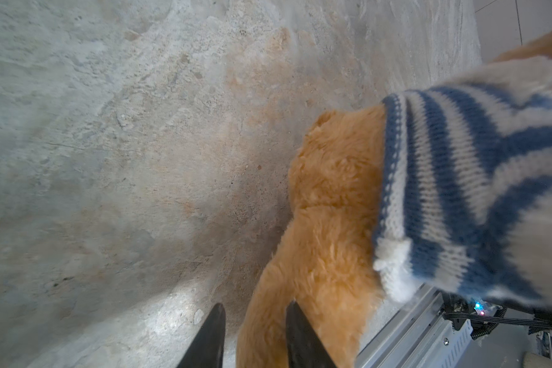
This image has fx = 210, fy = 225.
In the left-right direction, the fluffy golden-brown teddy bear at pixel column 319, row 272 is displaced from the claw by 31 mm right.
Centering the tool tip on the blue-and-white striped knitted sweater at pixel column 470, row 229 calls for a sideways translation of 75 mm right.
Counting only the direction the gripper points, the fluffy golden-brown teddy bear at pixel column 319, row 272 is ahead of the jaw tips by 9 mm.
